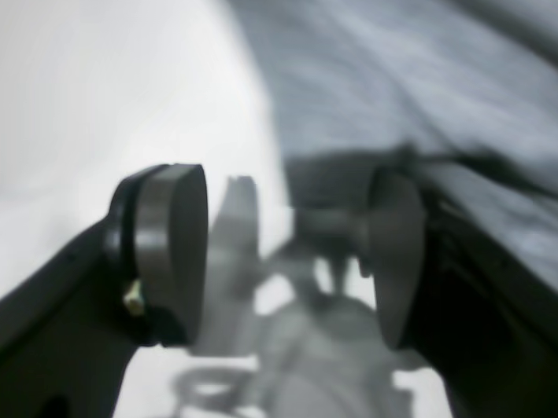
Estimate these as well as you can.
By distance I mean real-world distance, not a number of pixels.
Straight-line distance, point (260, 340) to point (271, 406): 3.7 cm.
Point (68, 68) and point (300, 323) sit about 15.0 cm from each other.
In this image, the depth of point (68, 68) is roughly 17.9 cm.
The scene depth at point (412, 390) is 20.6 cm.
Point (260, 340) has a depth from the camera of 20.7 cm.
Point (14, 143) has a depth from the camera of 18.8 cm.
